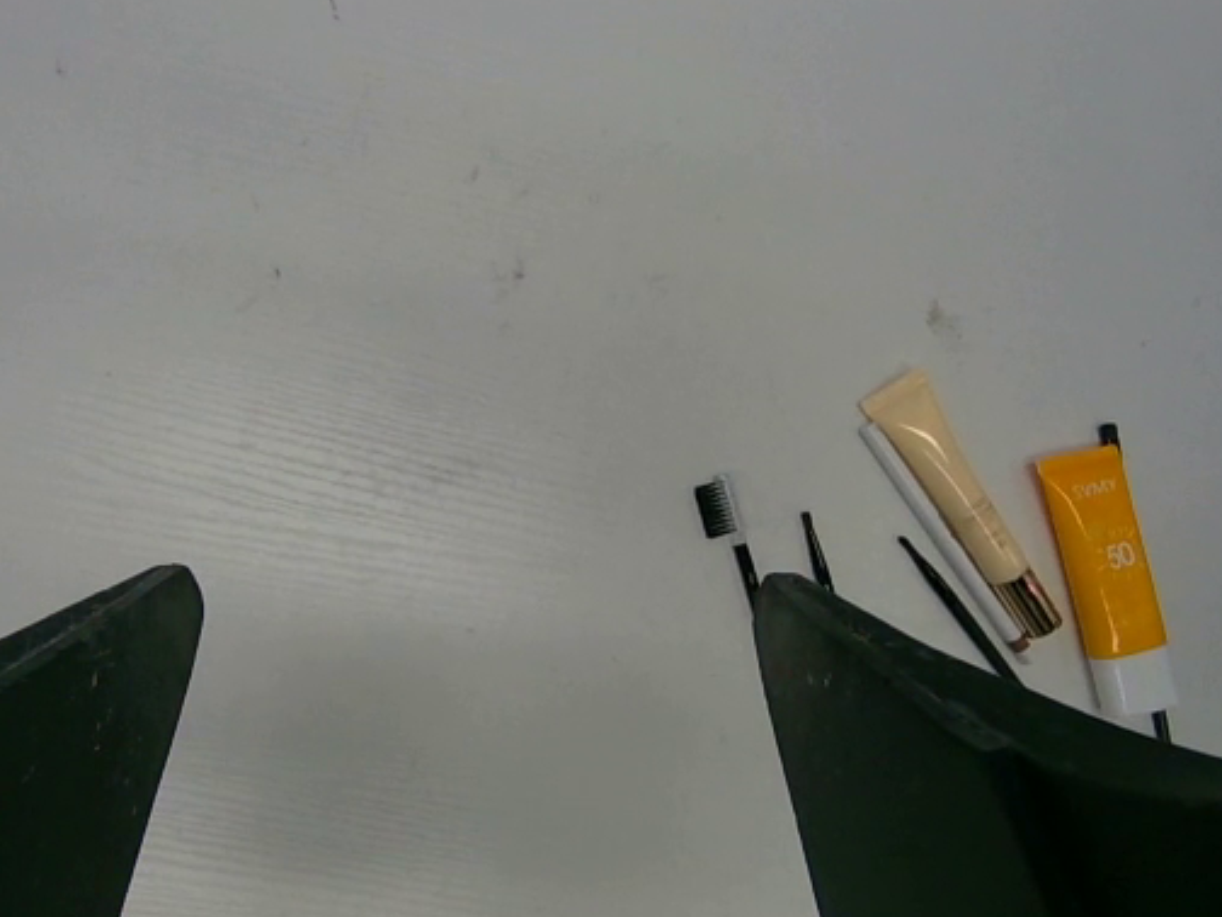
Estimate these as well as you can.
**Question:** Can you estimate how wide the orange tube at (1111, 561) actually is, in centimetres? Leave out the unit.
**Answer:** 3.6

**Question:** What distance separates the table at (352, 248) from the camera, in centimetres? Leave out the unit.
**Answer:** 37.2

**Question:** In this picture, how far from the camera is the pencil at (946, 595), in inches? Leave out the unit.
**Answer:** 15.9

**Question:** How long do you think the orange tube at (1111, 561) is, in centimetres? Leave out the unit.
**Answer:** 11.8

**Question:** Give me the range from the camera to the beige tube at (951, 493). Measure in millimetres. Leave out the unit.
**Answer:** 400

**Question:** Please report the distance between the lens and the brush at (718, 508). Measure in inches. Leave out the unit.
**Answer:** 15.3

